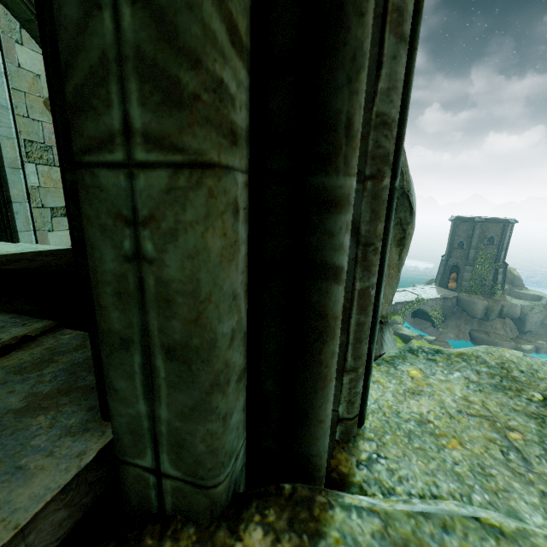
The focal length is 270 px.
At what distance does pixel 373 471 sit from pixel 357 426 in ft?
0.51

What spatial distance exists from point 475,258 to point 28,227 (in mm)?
42511

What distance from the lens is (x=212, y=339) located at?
52 cm

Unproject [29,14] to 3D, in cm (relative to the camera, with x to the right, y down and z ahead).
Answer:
(-415, -442, 466)

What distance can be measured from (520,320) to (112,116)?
153 ft

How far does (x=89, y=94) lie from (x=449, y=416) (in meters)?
1.45

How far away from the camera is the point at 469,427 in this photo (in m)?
1.02

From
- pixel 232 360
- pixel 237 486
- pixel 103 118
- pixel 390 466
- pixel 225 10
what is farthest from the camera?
pixel 390 466

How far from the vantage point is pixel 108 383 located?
0.60m

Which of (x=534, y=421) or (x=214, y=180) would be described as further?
(x=534, y=421)

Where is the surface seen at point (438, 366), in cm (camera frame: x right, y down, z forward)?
(81, 45, 134)

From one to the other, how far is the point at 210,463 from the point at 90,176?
24.4 inches

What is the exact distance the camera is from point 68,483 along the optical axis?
68cm

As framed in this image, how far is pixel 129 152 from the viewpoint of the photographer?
0.45 m

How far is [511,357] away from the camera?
136cm

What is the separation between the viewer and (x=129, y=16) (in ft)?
1.32

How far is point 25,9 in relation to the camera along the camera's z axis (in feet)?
15.1

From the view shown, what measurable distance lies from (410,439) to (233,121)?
1.13 metres

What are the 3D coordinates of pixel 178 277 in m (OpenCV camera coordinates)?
(-0.17, 0.01, 0.49)

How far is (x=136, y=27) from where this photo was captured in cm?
40

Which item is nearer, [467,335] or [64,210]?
[64,210]

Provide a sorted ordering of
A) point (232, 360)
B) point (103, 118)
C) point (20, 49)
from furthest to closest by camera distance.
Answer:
point (20, 49), point (232, 360), point (103, 118)
